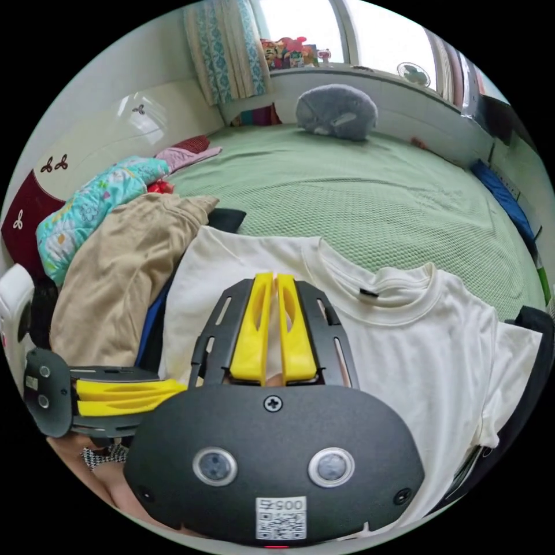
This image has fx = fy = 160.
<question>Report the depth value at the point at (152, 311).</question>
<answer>about 17.8 cm</answer>
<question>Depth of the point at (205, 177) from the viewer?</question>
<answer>about 52.6 cm</answer>
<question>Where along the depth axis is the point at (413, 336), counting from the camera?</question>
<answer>about 16.6 cm</answer>
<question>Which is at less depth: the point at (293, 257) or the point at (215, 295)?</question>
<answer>the point at (215, 295)</answer>
